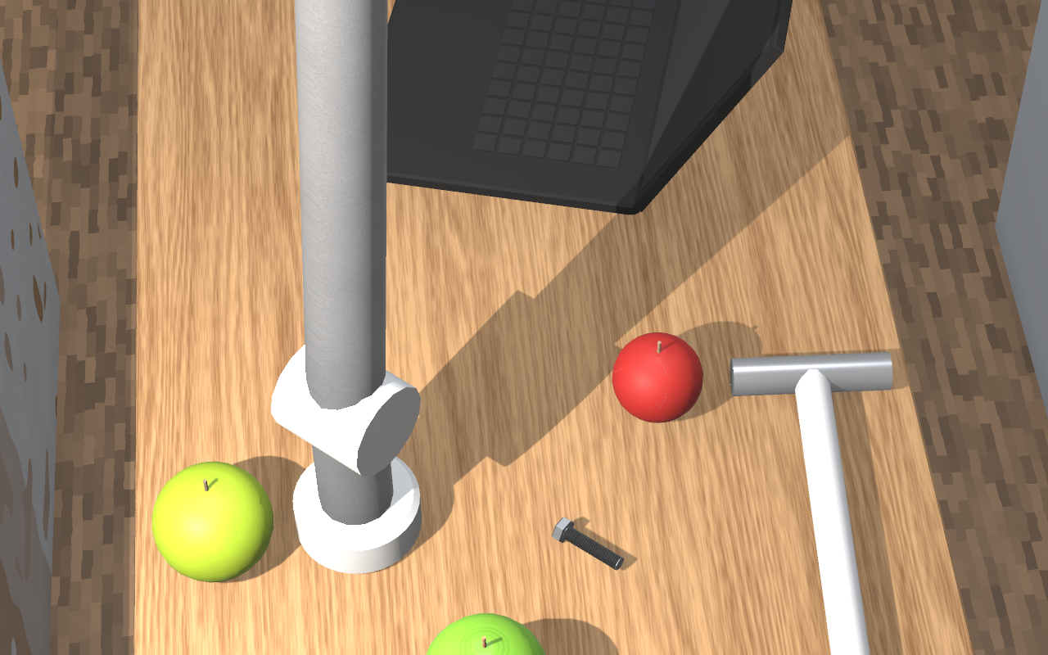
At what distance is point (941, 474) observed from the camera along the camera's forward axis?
253.3 centimetres

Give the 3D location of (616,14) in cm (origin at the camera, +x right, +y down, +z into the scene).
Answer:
(7.3, -24.7, 196.8)

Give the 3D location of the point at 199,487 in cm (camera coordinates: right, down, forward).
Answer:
(-21.0, 10.3, 161.5)

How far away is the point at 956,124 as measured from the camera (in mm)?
2836

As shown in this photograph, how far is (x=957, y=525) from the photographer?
2.494 metres

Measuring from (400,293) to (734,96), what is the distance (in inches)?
11.12

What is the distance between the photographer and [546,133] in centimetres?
188.9

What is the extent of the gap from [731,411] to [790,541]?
0.374 feet

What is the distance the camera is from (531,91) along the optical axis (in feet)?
6.287

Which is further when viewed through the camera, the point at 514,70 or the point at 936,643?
the point at 514,70

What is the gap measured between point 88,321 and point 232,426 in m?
0.975

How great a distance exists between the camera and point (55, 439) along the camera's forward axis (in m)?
2.568

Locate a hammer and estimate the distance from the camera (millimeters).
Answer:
(824, 467), 1677 millimeters

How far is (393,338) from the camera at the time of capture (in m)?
1.783

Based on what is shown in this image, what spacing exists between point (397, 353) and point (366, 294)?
0.987 feet

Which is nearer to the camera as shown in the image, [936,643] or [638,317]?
[936,643]

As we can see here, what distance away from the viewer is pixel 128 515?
2.513 meters

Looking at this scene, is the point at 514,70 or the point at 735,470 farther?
the point at 514,70
